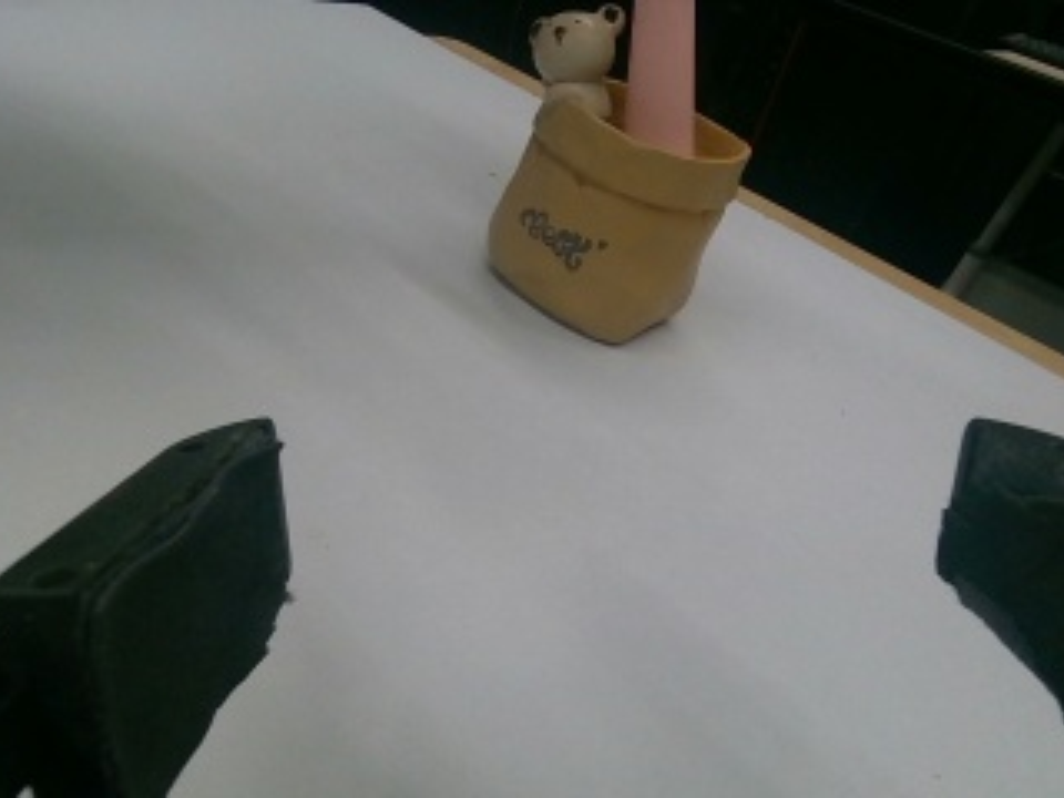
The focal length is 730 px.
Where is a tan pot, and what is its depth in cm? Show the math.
Location: (610, 207)
Edge pixels: (520, 170), (702, 252)
Size in pixels = sqrt((702 - 520)^2 + (252 - 170)^2) = 200 px
Real size: about 7.4 cm
Distance from the camera = focal length * real size / size in pixels = 730 * 7.4 / 200 = 27.0 cm
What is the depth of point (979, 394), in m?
0.332
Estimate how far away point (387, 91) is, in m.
0.449
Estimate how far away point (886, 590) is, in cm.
21.1
